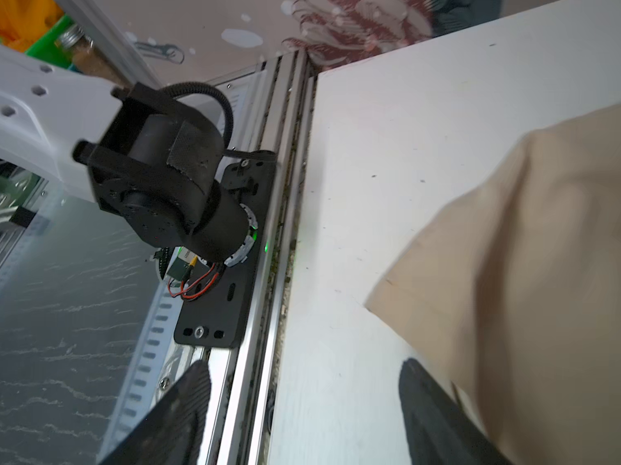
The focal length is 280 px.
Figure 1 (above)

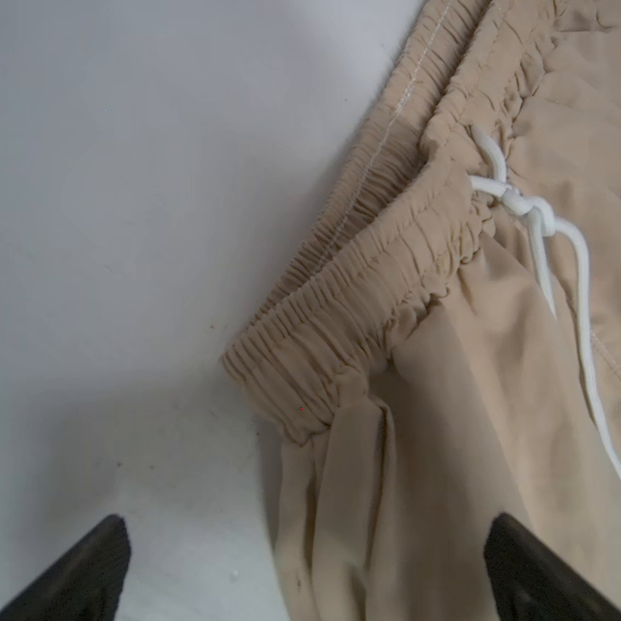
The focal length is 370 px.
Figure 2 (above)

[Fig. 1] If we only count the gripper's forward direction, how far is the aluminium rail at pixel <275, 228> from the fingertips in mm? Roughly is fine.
~194 millimetres
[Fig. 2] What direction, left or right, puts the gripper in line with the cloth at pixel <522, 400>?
right
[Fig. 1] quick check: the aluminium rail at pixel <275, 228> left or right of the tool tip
left
